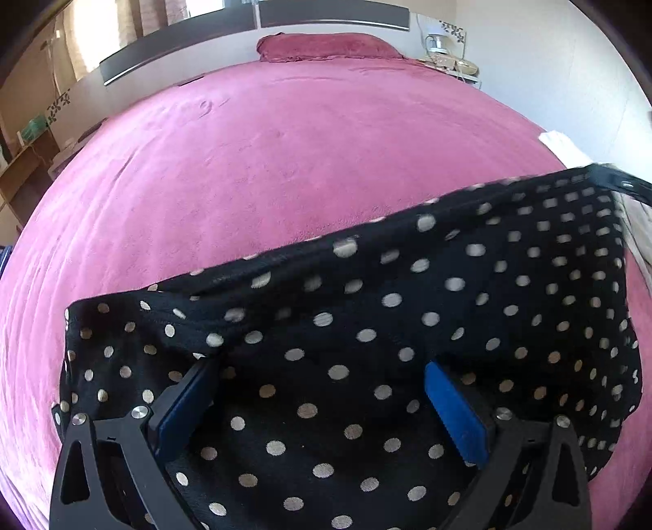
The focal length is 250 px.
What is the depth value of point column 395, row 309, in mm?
135 millimetres
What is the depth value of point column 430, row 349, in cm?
12.7 centimetres
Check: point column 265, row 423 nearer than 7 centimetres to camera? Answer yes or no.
no
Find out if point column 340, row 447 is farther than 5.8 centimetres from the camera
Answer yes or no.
yes
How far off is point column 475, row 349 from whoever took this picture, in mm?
122 millimetres
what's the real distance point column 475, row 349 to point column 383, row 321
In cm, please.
6.0 centimetres
